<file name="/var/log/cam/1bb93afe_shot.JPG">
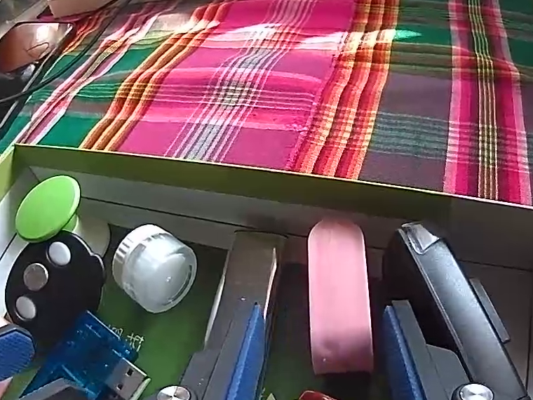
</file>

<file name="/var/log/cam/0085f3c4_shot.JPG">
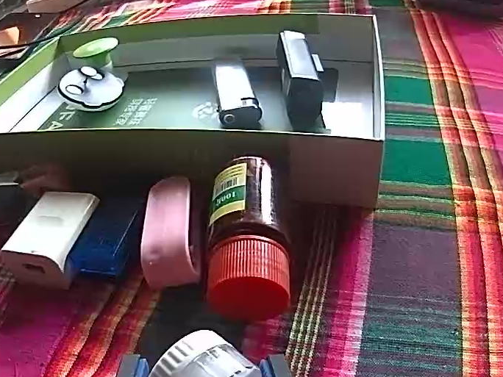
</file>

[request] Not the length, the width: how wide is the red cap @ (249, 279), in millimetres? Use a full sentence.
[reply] The width of the red cap @ (249, 279) is 26 millimetres.
